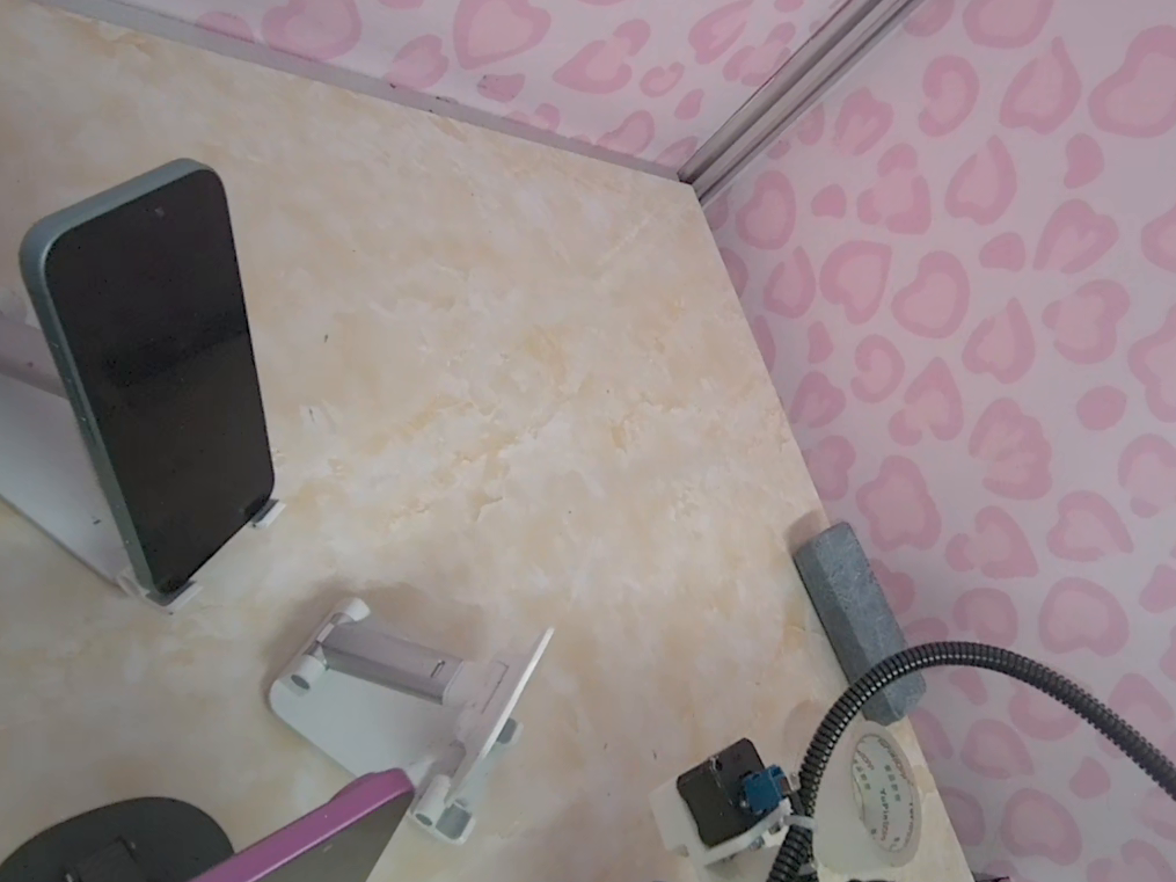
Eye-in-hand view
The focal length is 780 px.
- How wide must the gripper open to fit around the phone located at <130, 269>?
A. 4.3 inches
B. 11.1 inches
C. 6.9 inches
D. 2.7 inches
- D
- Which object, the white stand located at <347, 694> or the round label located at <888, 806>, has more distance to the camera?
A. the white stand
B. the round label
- B
